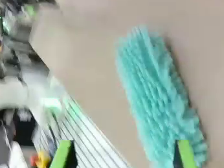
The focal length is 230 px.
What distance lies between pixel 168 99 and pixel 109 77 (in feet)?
0.727

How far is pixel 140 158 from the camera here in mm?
455

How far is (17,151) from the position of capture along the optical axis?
1.118 metres

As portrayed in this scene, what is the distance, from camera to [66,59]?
0.759 metres

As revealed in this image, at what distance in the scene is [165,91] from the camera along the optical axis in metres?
0.385

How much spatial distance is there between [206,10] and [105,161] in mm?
569

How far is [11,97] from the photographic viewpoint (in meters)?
0.883

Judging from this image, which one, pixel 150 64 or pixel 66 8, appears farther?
pixel 66 8

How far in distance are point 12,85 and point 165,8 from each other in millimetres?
695

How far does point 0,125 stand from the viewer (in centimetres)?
274.3

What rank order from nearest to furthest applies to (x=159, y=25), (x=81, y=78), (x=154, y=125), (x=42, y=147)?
(x=154, y=125)
(x=159, y=25)
(x=81, y=78)
(x=42, y=147)

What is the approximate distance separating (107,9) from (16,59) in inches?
79.09

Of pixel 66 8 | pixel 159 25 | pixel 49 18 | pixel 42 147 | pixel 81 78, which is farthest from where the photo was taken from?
pixel 42 147

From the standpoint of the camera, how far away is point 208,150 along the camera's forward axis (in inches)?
13.54

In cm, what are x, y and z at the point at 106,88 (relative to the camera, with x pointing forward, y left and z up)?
(57.6, 1.4, -1.2)

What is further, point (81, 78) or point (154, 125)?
point (81, 78)

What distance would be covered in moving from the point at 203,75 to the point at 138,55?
0.405 ft

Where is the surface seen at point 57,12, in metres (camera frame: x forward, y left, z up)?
(0.891, 0.218, 0.289)

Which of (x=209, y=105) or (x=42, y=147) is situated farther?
(x=42, y=147)

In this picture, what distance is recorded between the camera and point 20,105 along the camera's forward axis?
933 millimetres

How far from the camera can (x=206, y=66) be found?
372 mm

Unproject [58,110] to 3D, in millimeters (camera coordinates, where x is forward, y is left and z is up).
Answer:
(997, 235, -113)

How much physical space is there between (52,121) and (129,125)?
0.581 m
